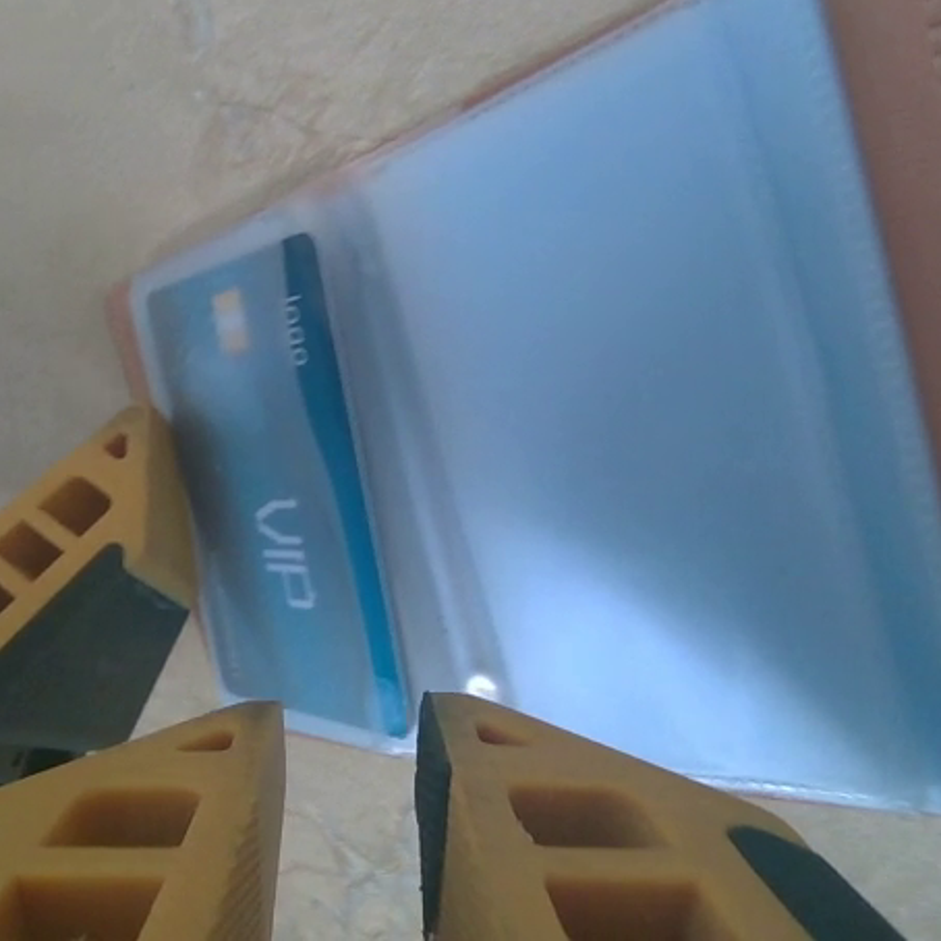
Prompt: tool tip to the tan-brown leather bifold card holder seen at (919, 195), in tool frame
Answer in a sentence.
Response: The hand-frame displacement from the fingertips to the tan-brown leather bifold card holder seen at (919, 195) is 2.5 inches right, 2.2 inches up and 1.0 inches forward.

